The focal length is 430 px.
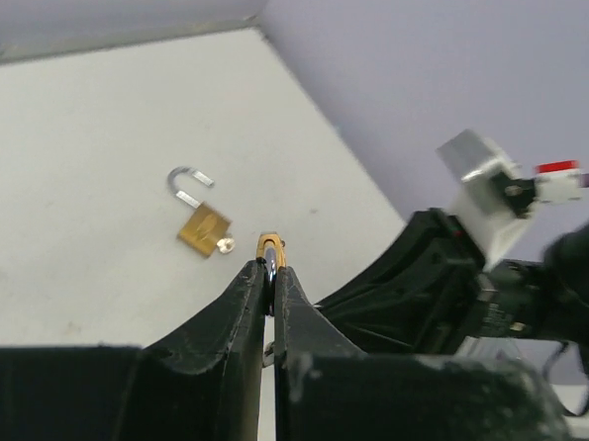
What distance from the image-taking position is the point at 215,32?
32.21 inches

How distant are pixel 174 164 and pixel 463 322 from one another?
1.553 feet

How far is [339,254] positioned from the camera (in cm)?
70.6

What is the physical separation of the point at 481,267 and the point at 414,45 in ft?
1.952

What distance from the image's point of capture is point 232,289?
0.117 metres

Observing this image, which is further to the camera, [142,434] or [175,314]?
[175,314]

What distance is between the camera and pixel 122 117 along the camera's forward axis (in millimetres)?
612

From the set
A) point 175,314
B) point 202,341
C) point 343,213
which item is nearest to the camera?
point 202,341

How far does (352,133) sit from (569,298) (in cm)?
65.0

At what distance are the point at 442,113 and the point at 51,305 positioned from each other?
0.668 meters

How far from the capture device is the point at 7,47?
0.576 m

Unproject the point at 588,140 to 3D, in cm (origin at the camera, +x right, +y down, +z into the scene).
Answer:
(43.7, -11.9, 64.1)

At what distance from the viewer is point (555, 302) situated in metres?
0.280

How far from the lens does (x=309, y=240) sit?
687 millimetres

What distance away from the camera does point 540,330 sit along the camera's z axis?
0.962 ft

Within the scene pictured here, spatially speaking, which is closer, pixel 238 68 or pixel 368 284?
pixel 368 284

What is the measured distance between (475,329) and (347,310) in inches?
3.22

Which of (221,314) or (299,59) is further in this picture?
(299,59)

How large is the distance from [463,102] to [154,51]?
52.4cm

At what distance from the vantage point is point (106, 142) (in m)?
0.578

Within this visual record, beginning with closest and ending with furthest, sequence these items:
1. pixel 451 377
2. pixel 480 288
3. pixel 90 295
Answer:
1. pixel 451 377
2. pixel 480 288
3. pixel 90 295

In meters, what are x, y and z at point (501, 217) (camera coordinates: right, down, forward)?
(0.118, -0.002, 0.245)

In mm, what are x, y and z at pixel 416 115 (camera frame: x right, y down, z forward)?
(223, -193, 789)
